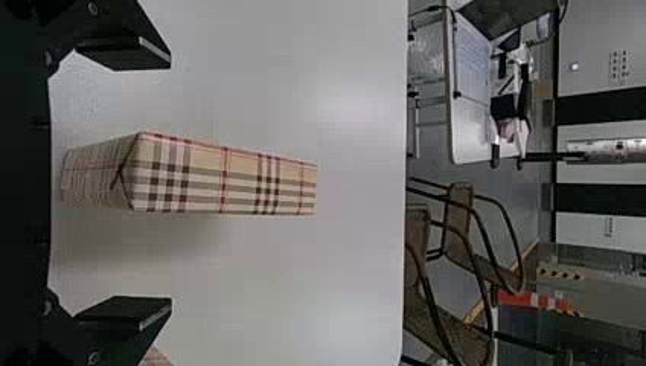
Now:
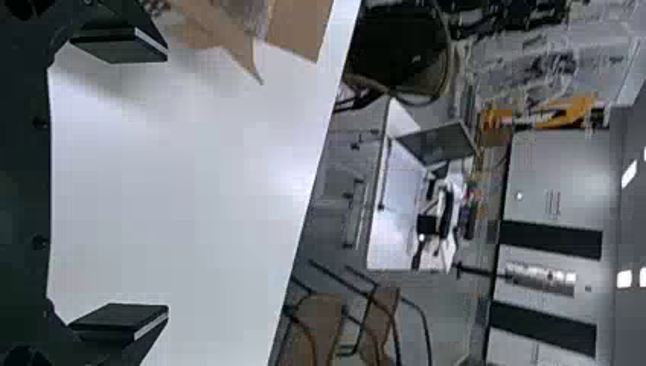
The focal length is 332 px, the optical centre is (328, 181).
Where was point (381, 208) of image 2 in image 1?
[457, 95]
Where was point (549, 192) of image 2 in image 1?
[611, 54]
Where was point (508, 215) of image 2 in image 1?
[562, 93]
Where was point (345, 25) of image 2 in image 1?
out of view
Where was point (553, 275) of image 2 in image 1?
[624, 144]
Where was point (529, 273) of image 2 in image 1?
[595, 149]
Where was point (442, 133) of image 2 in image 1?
out of view
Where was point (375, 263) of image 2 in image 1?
[460, 157]
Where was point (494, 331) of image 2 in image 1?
[560, 212]
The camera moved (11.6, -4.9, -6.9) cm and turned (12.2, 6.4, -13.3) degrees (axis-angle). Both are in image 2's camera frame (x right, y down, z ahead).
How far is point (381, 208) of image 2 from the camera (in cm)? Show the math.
Same point in image 1: (457, 95)
Lens distortion: small
Corrected for the turn = (457, 95) rotated by (-12.2, -6.4, 13.3) degrees = (421, 194)
Disparity in x = 421 - 381 = 40 px
Pixels from centre = 421 - 328 = 93 px
Depth = (focal length * move right - pixels from centre * move ahead) / disparity = (332 * 11.6 - 93 * (-6.9)) / 40 = (3851.2 - (-641.7)) / 40 = 4492.9 / 40 = 112.3 cm
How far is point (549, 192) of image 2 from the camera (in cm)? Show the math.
Same point in image 1: (611, 54)
Lens distortion: small
Corrected for the turn = (611, 54) rotated by (-12.2, -6.4, 13.3) degrees = (555, 192)
Disparity in x = 555 - 549 = 6 px, too small to triangulate
Estimated depth: about 865.9 cm
